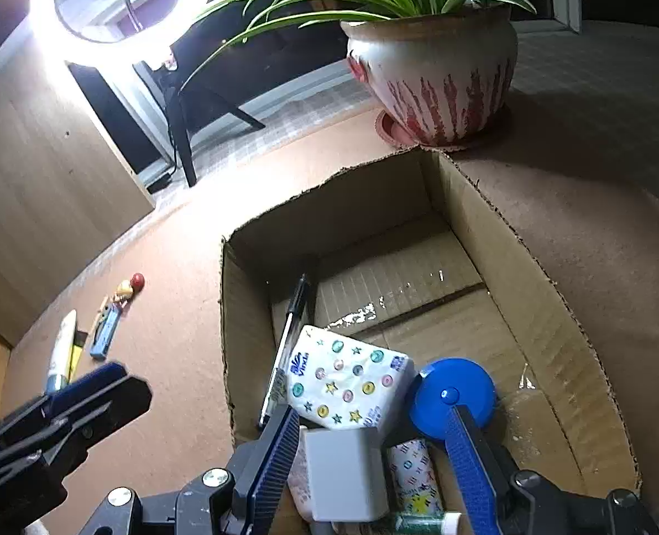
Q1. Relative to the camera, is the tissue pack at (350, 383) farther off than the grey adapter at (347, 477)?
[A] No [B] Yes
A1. B

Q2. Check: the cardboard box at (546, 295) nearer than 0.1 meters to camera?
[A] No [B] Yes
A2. A

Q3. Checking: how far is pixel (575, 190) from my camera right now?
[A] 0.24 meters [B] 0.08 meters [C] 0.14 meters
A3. A

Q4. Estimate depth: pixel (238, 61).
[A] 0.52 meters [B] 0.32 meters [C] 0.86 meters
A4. A

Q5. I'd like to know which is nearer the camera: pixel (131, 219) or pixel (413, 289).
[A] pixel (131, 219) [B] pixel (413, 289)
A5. B

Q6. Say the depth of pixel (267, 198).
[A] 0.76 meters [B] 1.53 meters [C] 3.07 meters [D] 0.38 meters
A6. D

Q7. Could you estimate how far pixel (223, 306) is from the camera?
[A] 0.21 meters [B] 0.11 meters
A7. A

